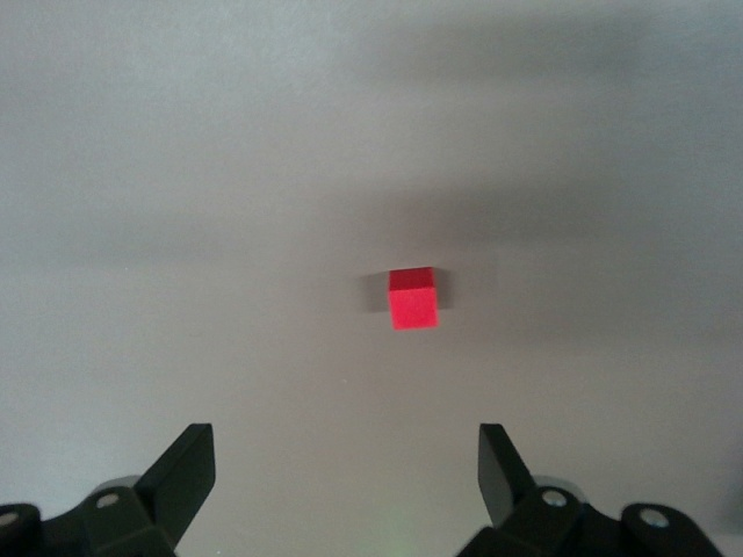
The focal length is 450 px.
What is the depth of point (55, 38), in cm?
29.6
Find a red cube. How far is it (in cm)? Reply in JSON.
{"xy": [411, 290], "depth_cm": 33.4}
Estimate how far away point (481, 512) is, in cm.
49.2
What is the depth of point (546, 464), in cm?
45.1
